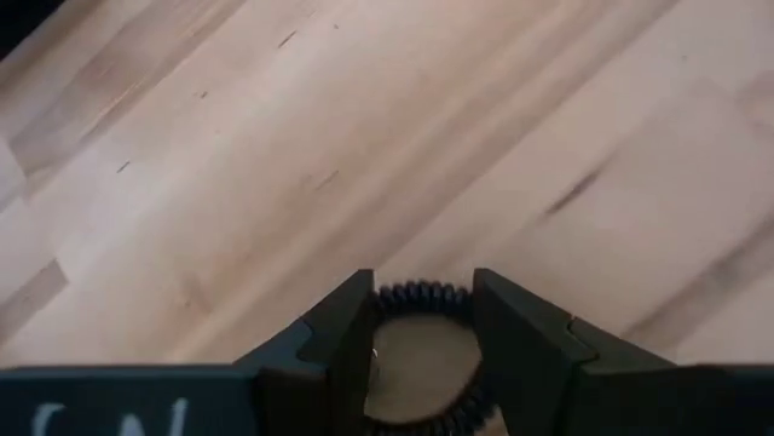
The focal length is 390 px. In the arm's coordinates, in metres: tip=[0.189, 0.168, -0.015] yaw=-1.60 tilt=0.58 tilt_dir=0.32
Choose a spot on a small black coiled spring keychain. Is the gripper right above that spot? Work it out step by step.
Small black coiled spring keychain: pixel (421, 298)
Spot straight below the gripper: (426, 290)
Offset right in the picture ≈ -0.001 m
Offset up in the picture ≈ -0.002 m
Picture right, in the arm's axes = (cos(yaw), sin(yaw)) = (cos(-1.60), sin(-1.60)) = (-0.029, -1.000)
Picture up, in the arm's axes = (-sin(yaw), cos(yaw)) = (1.000, -0.029)
Move = offset right × picture right + offset up × picture up = -0.001 × (-0.029, -1.000) + (-0.002) × (1.000, -0.029) = (-0.002, 0.001) m
Target = tip + move = (0.189, 0.168) + (-0.002, 0.001) = (0.187, 0.169) m
Distance to move = √((-0.002)² + 0.001²) = 0.002 m
Lined up (within 0.02 m)? 0.002 < 0.02, so yes
